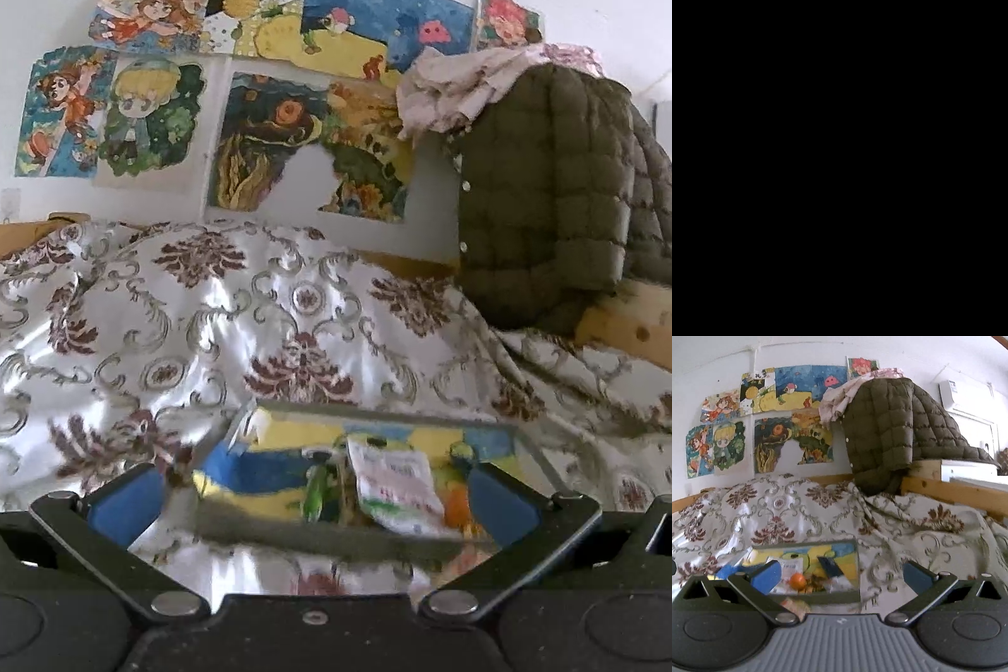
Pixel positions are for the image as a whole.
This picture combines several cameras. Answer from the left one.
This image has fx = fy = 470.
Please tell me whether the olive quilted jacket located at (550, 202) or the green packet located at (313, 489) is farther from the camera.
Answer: olive quilted jacket
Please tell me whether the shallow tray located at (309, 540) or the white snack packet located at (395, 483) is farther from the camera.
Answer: white snack packet
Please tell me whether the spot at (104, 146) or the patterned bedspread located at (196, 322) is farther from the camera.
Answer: spot at (104, 146)
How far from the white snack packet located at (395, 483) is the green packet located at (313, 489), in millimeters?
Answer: 82
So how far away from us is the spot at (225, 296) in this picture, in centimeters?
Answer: 71.7
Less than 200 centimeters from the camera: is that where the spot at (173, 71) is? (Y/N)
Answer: Y
